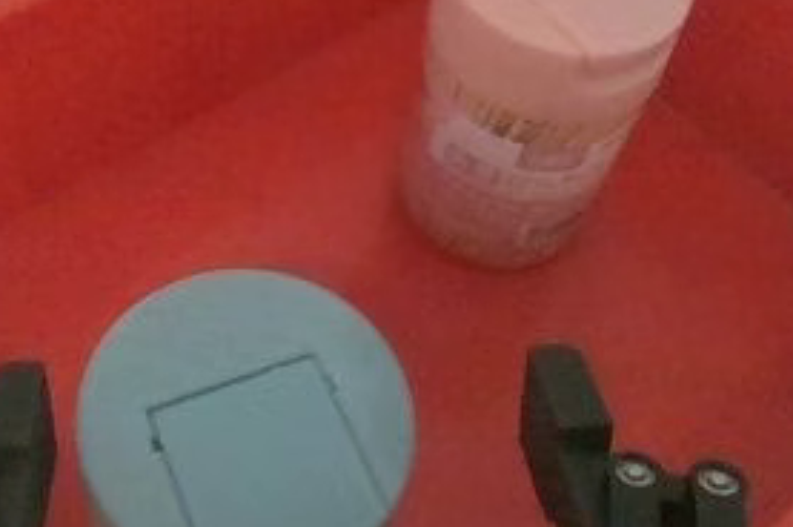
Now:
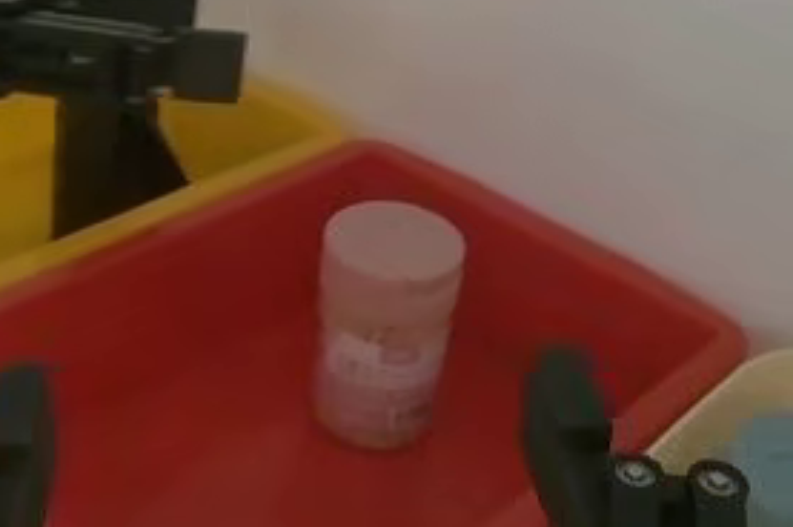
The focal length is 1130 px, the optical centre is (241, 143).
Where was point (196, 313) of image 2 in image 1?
[233, 32]
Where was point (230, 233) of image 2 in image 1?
out of view
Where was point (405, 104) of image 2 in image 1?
out of view
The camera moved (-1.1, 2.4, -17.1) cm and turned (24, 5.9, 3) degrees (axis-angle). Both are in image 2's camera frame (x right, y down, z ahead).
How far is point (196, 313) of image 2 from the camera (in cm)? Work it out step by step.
Match in image 1: (233, 32)
Lens distortion: small
With the camera's turn undone = (233, 32) rotated by (-24, -5.9, -3) degrees = (118, 524)
Disparity in y = 524 - 313 = 211 px
Pixels from centre = 524 - 143 = 381 px
Depth = (focal length * move down - pixels from centre * move ahead) / disparity = (1130 * 2.4 - 381 * (-17.1)) / 211 = (2712 - (-6515.1)) / 211 = 9227.1 / 211 = 43.7 cm
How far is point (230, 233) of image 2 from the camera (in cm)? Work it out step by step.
Match in image 1: out of view, so can't triangulate
Estimated depth ~ 43.4 cm
